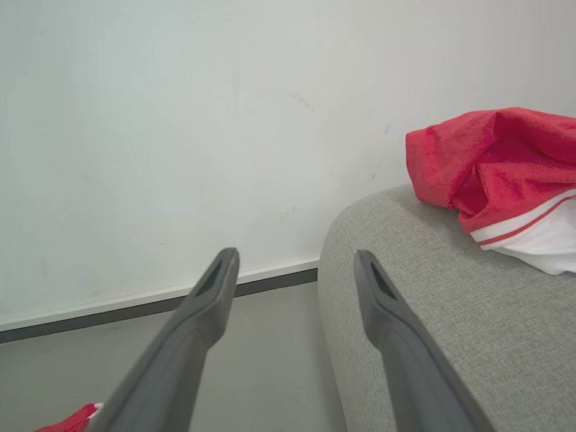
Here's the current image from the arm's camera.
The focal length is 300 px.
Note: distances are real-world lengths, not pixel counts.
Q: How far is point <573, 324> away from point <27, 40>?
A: 74 cm
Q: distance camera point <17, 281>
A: 66 cm
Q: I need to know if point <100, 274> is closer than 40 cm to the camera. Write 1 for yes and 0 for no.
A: 0
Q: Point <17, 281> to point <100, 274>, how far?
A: 19 cm
